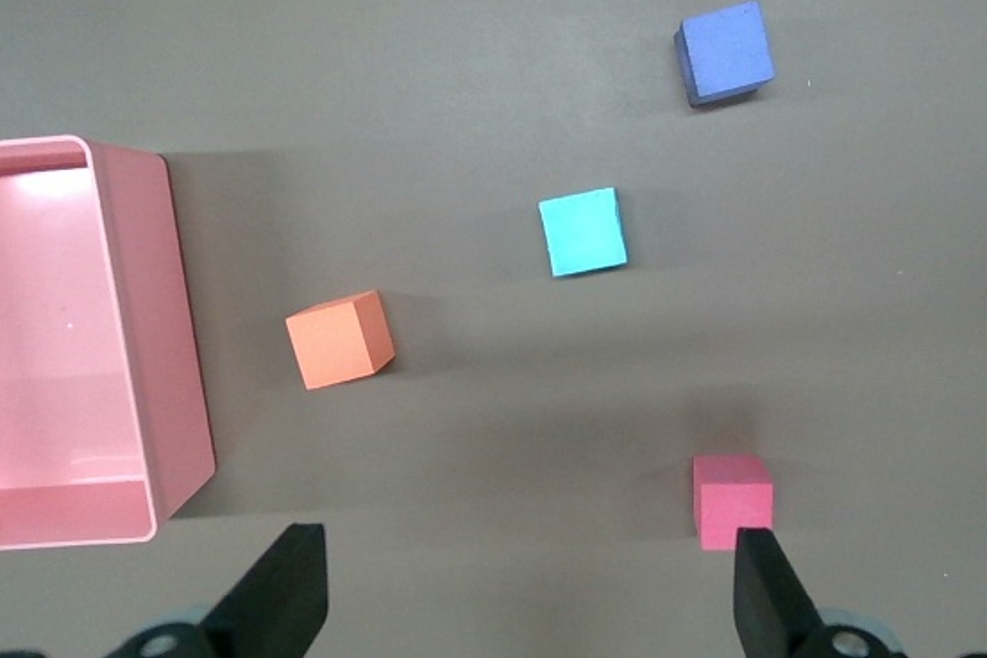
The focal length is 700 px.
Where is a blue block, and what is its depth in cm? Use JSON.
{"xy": [721, 45], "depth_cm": 51.4}
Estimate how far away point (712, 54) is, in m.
0.516
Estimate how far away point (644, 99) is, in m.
0.580
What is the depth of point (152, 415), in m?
0.553
